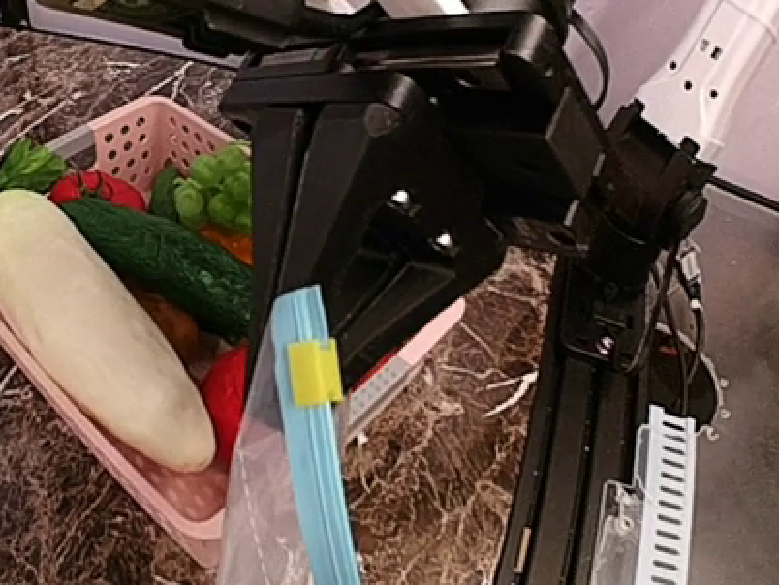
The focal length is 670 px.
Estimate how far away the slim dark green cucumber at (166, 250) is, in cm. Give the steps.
Real span ≈ 4.1 cm
Endpoints: (145, 286), (181, 226)
Span in the image = √((181 - 145)² + (286 - 226)²) = 70 px
Depth = focal length · real span / span in the image = 670 · 4.1 / 70 = 39.2 cm
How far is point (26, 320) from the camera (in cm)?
31.9
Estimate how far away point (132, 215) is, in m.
0.39
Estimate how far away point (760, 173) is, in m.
0.60
